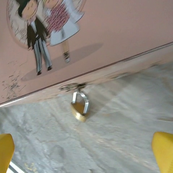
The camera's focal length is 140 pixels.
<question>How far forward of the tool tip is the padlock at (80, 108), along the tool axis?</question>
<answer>103 millimeters</answer>
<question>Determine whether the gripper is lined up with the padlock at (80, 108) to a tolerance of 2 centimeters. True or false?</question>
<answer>False</answer>
